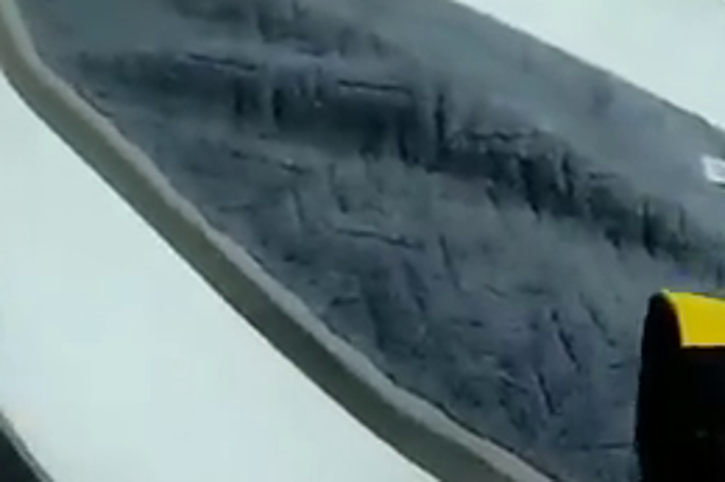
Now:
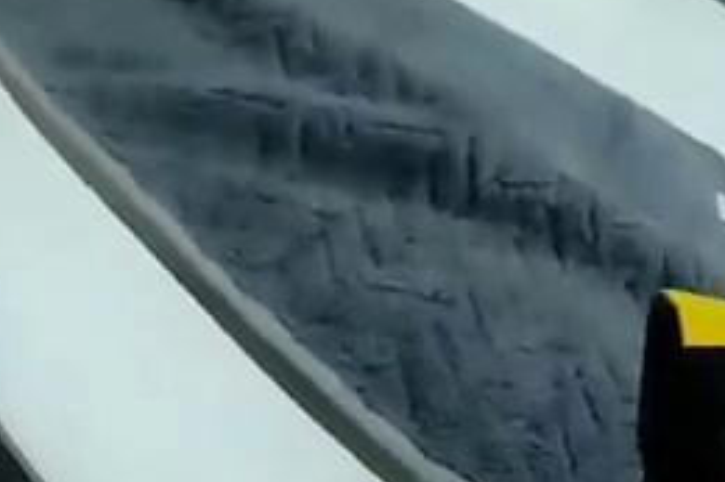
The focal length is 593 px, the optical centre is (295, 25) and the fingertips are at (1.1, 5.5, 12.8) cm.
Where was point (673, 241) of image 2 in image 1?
[653, 192]
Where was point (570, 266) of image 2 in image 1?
[545, 216]
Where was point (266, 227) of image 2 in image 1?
[238, 178]
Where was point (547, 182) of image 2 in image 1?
[518, 134]
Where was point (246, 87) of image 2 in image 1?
[222, 54]
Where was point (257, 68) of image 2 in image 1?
[234, 37]
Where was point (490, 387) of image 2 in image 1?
[459, 325]
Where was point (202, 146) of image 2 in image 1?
[180, 106]
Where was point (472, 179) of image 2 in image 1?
[441, 133]
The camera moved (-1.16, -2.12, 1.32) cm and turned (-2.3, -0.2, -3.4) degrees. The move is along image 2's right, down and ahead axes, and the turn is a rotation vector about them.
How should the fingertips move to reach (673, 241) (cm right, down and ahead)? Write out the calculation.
In image 1: (653, 192)
Lens distortion: too large to triangulate
Depth ≈ 21.8 cm
Right of the camera ≈ 17.3 cm
Down from the camera ≈ 9.9 cm
Offset = (right, down, depth) - fingertips = (17.3, 9.9, 21.8) - (1.1, 5.5, 12.8) = (16.2, 4.4, 9.0) cm
Would closing now pinch that exact spot? no
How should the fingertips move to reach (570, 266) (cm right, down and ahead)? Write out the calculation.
In image 1: (545, 216)
Lens distortion: too large to triangulate
Depth ≈ 19.1 cm
Right of the camera ≈ 10.2 cm
Down from the camera ≈ 9.0 cm
Offset = (right, down, depth) - fingertips = (10.2, 9.0, 19.1) - (1.1, 5.5, 12.8) = (9.1, 3.5, 6.3) cm
Would closing now pinch that exact spot? no
